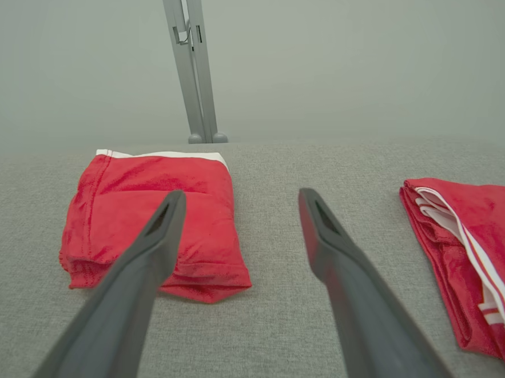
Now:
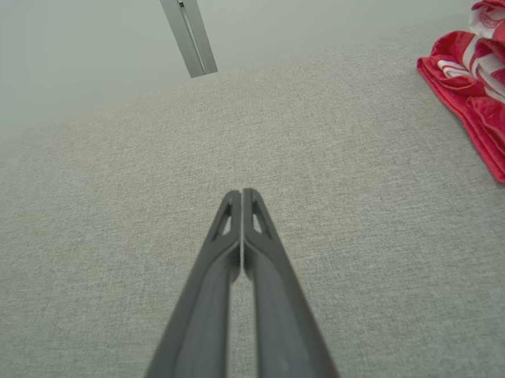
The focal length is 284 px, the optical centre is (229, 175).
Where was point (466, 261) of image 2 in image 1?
out of view
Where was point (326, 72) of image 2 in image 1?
[316, 178]
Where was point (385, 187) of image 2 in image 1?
hidden
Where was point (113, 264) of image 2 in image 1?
hidden
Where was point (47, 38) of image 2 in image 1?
[58, 69]
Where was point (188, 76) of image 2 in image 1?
[187, 129]
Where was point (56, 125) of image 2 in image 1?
[47, 167]
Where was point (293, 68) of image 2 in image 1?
[286, 163]
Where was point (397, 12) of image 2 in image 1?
[389, 112]
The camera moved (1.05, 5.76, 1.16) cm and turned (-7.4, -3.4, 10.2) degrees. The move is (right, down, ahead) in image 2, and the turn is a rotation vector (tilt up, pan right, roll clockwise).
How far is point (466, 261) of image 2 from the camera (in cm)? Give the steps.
Same point in image 1: out of view, so can't triangulate
Estimated depth ≈ 15.5 cm
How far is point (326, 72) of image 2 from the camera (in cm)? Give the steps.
Same point in image 1: (316, 178)
Lens distortion: small
Corrected for the turn = (316, 178) rotated by (7.4, 3.4, -10.2) degrees = (332, 123)
Shift in y = 123 − 72 = 51 px
Pixels from centre = 123 − 175 = -52 px
Depth = (focal length × move down − pixels from centre × move ahead) ÷ shift = (284 × 5.76 − (-52) × 1.16) ÷ 51 = (1635.84 − (-60.32)) ÷ 51 = 1696.16 ÷ 51 = 33.3 cm
